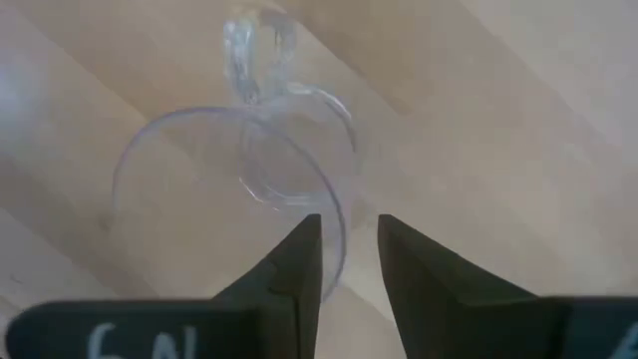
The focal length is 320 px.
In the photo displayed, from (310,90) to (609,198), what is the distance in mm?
150

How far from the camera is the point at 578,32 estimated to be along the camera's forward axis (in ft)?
0.429

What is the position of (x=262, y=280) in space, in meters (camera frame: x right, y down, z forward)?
(-0.011, 0.020, 0.064)

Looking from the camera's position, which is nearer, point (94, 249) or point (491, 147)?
point (491, 147)

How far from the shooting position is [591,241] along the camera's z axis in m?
0.158

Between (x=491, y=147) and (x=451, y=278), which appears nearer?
(x=451, y=278)

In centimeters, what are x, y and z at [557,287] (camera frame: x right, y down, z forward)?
(12.7, 5.7, 17.0)

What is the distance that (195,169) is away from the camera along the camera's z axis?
18.9cm

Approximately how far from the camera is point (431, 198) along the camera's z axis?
167 millimetres

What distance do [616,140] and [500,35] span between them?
0.227ft

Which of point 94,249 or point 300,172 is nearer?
point 300,172

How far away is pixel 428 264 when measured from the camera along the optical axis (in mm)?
73

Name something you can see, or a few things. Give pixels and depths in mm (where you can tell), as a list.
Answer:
- clear glass tumbler (234,179)
- handle (253,50): 159 mm

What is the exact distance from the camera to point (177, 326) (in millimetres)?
35

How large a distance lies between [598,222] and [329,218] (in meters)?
0.131

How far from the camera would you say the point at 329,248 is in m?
0.190

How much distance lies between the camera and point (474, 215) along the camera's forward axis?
166 mm

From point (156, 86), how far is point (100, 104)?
40 millimetres
